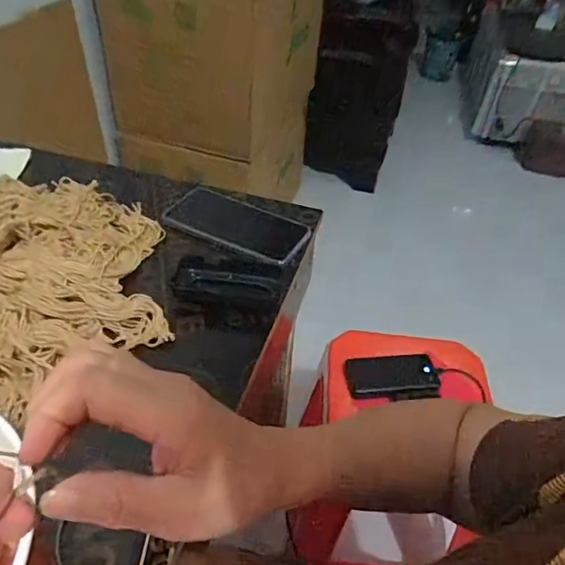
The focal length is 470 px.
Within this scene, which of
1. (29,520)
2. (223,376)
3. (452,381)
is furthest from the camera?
(452,381)

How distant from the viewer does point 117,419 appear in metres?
0.204

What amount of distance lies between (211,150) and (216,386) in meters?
1.130

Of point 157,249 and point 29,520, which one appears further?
point 157,249

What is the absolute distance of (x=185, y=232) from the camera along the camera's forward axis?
22.07 inches

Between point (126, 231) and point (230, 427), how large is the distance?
358 mm

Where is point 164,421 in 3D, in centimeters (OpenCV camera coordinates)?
(-5.2, 6.1, 20.9)

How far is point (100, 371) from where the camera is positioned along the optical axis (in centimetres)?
21.7

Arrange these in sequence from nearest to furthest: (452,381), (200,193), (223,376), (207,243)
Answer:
(223,376) < (207,243) < (200,193) < (452,381)

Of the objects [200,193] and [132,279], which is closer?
[132,279]

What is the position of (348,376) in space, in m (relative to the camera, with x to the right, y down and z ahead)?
(0.119, 0.169, 0.850)

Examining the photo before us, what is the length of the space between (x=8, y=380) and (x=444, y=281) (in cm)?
87.1

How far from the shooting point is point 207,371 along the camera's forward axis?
0.468 meters

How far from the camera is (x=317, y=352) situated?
1.046 meters

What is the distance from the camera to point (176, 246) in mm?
548

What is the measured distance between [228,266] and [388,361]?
1.535 feet

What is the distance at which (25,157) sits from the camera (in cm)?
64.2

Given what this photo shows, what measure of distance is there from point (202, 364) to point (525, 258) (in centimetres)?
81.3

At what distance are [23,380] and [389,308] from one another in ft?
2.713

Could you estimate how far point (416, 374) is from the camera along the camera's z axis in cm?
85.1

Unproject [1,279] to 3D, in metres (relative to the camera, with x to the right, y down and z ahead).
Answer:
(-0.248, -0.003, 0.419)

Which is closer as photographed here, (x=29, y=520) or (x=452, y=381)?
(x=29, y=520)

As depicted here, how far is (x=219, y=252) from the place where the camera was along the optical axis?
20.64 inches
